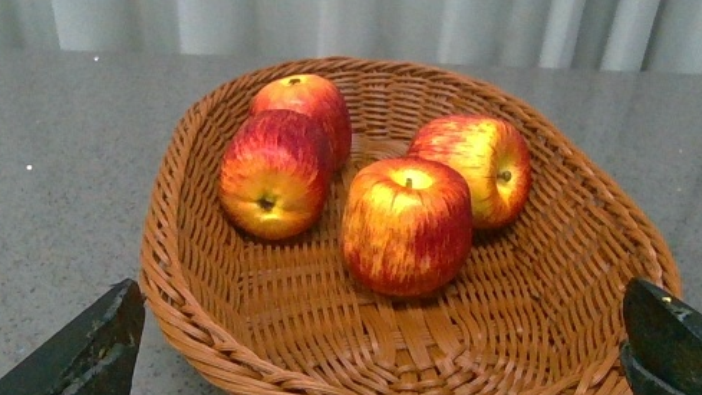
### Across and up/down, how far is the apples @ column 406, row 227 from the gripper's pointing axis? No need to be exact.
3 centimetres to the right, 9 centimetres down

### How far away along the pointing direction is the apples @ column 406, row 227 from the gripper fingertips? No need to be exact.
around 14 centimetres

